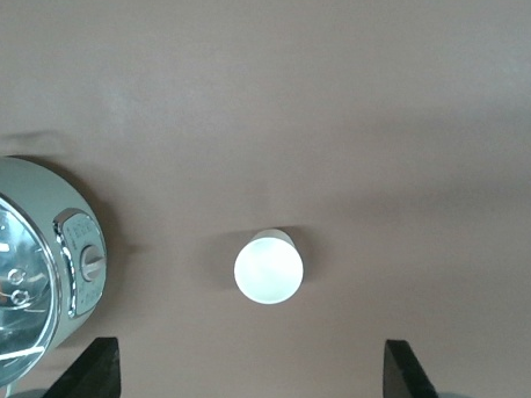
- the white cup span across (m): 0.077
